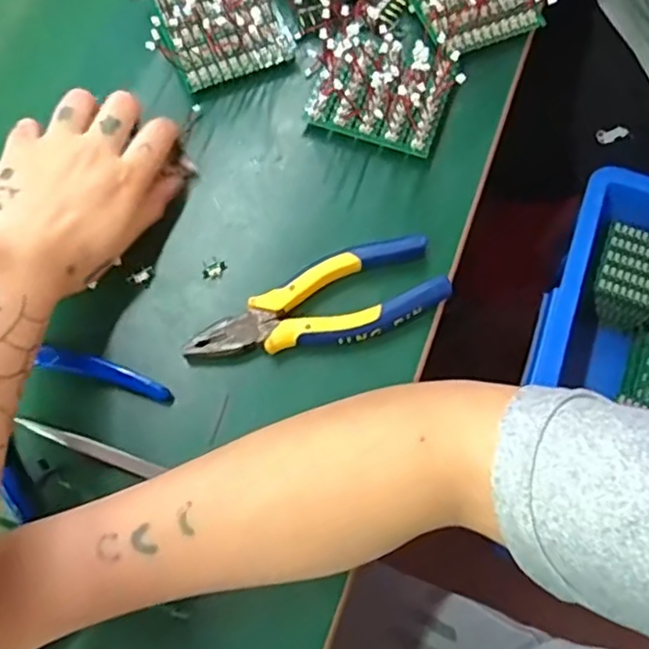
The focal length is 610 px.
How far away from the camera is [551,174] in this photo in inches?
27.71

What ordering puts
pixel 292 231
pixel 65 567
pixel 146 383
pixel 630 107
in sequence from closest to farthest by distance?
pixel 65 567
pixel 146 383
pixel 292 231
pixel 630 107

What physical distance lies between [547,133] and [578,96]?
51 millimetres

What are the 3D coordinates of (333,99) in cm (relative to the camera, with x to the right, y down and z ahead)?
(0.6, -15.0, 40.3)

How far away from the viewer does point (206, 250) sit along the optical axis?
38.6 cm

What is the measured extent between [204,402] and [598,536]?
0.22m

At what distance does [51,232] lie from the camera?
318 millimetres

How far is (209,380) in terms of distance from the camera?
36.4 centimetres

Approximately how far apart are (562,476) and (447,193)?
0.685 ft

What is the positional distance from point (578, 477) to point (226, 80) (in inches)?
13.17

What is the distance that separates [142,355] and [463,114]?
26.9 cm

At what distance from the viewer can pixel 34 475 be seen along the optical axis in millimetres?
343

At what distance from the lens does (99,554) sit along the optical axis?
278 millimetres

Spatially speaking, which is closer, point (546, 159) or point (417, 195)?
point (417, 195)

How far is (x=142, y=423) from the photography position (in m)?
0.35

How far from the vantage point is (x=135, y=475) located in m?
0.34

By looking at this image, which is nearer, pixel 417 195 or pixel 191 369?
pixel 191 369

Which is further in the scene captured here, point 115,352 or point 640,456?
point 115,352

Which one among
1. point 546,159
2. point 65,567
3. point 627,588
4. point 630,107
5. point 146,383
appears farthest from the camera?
point 546,159

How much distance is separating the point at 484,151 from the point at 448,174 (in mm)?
31

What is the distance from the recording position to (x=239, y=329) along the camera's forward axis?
1.176ft

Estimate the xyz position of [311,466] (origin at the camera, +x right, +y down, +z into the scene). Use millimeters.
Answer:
(-6, 65, 288)

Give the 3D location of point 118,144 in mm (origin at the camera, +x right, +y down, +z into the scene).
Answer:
(-119, -104, 352)
